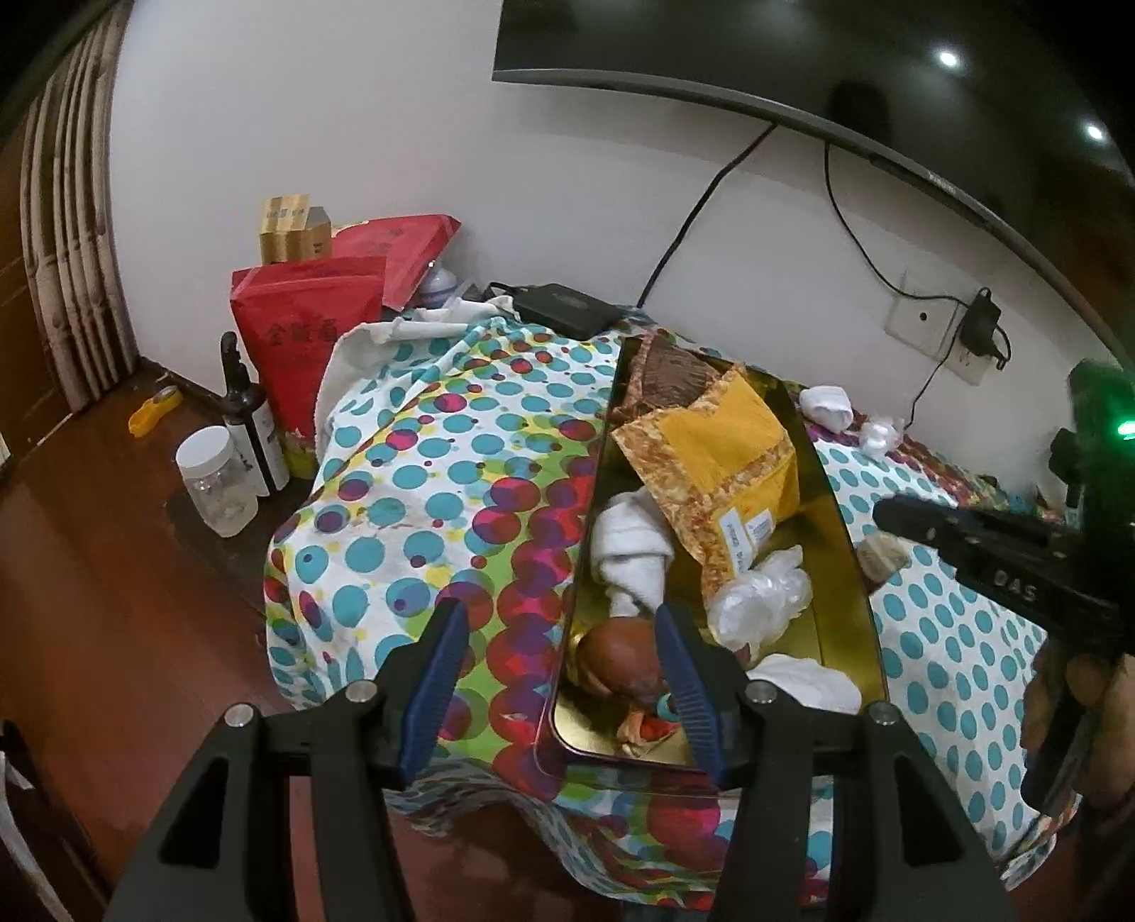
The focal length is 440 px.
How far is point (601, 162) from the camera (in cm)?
42.3
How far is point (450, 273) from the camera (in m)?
0.55
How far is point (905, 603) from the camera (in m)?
0.25
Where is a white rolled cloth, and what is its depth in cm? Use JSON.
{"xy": [632, 539], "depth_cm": 21.0}
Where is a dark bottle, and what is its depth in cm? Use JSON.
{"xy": [248, 426], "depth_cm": 36.7}
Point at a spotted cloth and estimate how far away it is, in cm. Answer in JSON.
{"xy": [426, 498], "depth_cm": 27.2}
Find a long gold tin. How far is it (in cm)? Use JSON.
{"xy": [828, 544], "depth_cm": 23.5}
